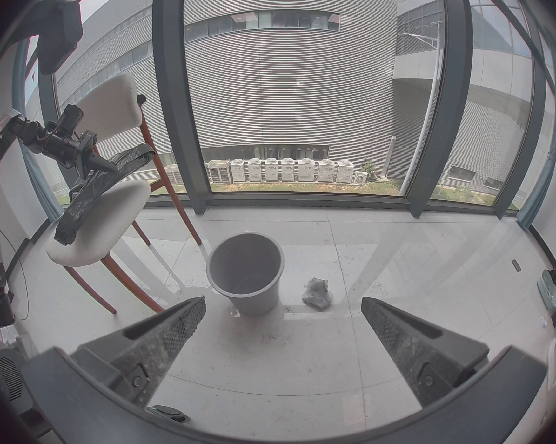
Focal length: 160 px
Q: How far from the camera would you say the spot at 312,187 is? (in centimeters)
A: roughly 98.8 cm
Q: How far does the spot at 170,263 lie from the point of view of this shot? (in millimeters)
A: roughly 704 mm
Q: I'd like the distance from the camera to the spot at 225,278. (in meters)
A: roughly 0.543 m
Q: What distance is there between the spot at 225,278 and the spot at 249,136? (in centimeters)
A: roughly 70.5 cm
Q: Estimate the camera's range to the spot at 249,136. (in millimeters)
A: roughly 816 mm
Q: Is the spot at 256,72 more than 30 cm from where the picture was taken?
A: yes
